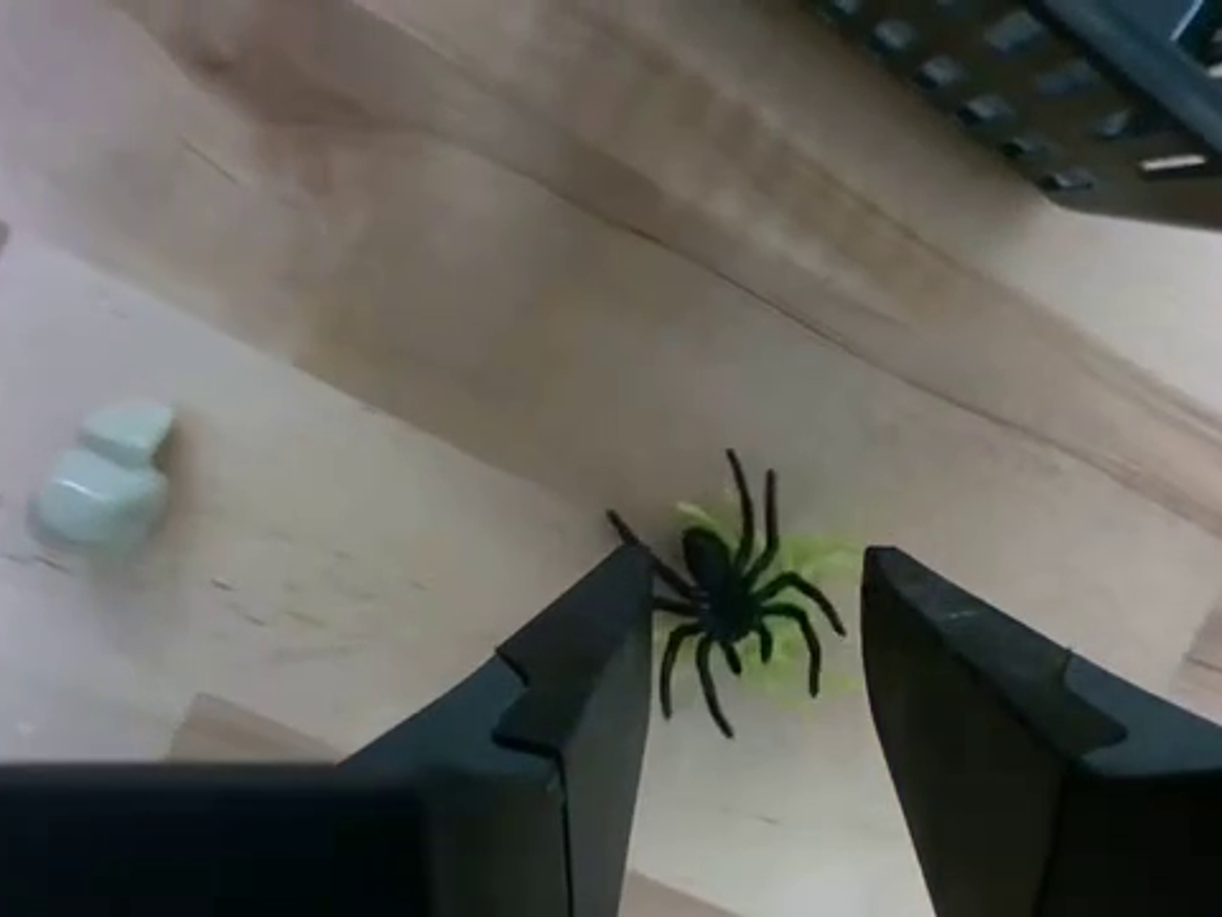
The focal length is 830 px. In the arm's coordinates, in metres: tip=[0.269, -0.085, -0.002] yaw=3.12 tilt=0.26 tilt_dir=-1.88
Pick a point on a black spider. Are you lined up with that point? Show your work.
Black spider: at (731, 612)
Spot straight below the gripper: (766, 575)
Offset right in the picture ≈ -0.006 m
Offset up in the picture ≈ -0.005 m
Picture right, in the arm's axes = (cos(yaw), sin(yaw)) = (cos(3.12), sin(3.12)) = (-1.000, 0.022)
Picture up, in the arm's axes = (-sin(yaw), cos(yaw)) = (-0.022, -1.000)
Move = offset right * picture right + offset up * picture up = -0.006 * (-1.000, 0.022) + (-0.005) * (-0.022, -1.000) = (0.006, 0.005) m
New position = tip + move = (0.269, -0.085) + (0.006, 0.005) = (0.275, -0.080) m
Distance to move = sqrt(0.006^2 + 0.005^2) = 0.008 m
Lined up (within 0.02 m)? 0.008 < 0.02, so yes
